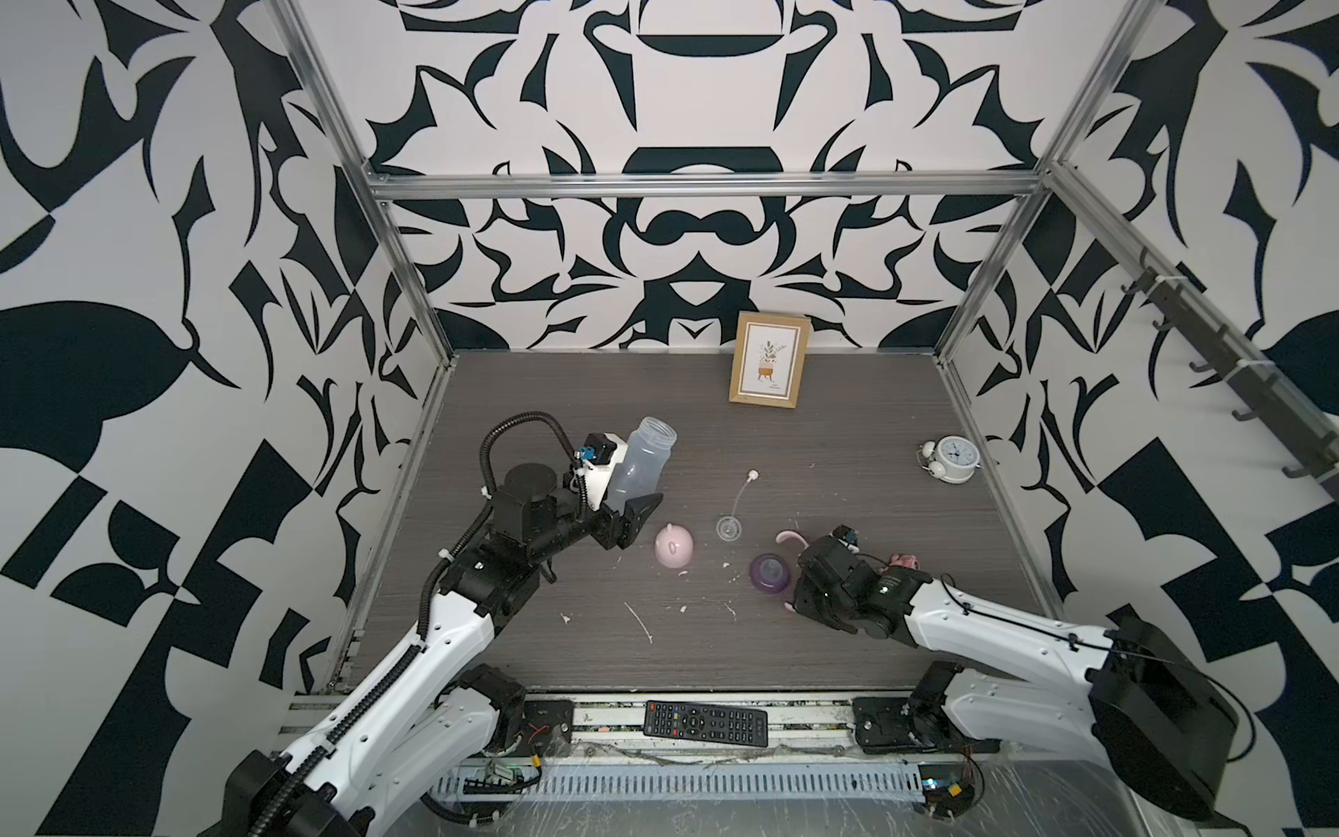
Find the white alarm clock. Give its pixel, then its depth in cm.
(954, 458), 100.1 cm
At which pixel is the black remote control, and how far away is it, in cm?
(723, 725), 74.5 cm
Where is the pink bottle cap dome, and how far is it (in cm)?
(674, 545), 88.2 cm
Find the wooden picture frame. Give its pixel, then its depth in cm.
(770, 349), 109.1 cm
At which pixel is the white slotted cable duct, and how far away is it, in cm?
(881, 780), 71.8 cm
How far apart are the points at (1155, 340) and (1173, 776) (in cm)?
57.9
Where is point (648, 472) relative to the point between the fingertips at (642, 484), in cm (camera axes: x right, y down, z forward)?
1.1, -2.3, -4.8
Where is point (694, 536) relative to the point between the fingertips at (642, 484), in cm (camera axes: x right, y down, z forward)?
8.1, 11.6, 17.7
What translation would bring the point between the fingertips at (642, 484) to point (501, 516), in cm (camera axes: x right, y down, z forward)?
-14.0, 0.8, -18.5
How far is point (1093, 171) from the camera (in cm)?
86.3
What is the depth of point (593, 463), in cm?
63.0
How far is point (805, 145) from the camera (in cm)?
91.2
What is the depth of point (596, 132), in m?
0.89
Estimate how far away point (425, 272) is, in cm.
110.6
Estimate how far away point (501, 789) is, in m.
0.73
